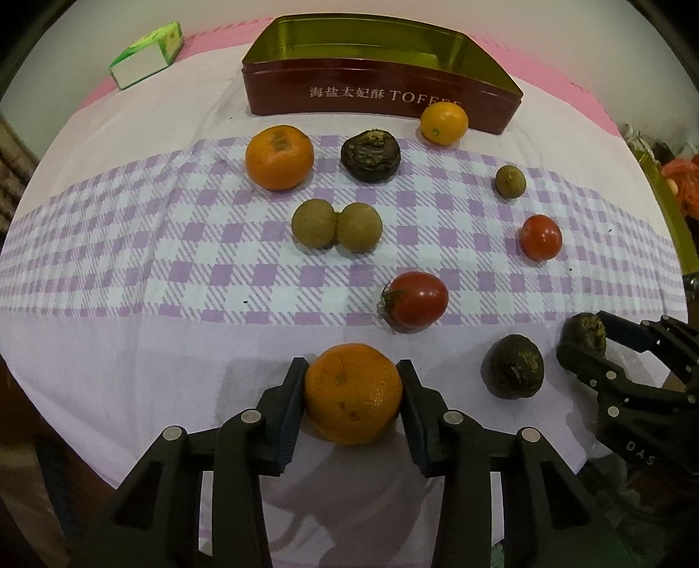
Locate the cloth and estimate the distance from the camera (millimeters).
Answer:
(131, 350), 117 millimeters

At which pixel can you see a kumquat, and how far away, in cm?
(444,123), 15.2 cm

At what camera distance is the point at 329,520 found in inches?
3.97

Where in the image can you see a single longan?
[510,180]

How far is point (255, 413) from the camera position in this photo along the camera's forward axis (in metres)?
0.08

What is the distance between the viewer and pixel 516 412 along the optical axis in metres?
0.12

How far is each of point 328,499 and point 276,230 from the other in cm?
14.6

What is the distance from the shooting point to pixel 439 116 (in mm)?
151

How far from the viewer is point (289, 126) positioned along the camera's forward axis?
13.3cm

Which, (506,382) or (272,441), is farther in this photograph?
(506,382)

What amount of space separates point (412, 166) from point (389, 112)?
59 millimetres

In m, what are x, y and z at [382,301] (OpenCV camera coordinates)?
(0.016, 0.002, 0.138)

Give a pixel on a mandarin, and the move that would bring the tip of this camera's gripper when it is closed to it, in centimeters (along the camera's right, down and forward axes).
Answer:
(353, 393), offset (0.1, -0.1, -4.1)

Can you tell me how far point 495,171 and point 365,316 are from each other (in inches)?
6.23

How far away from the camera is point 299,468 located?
0.359 ft

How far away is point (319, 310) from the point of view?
133 mm

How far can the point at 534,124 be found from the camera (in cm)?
20.9

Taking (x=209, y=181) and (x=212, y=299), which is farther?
(x=209, y=181)

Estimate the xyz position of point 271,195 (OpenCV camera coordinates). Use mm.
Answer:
(-49, -62, 152)

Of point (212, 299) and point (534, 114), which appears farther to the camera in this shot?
point (534, 114)

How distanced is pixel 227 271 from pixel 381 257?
0.08 m
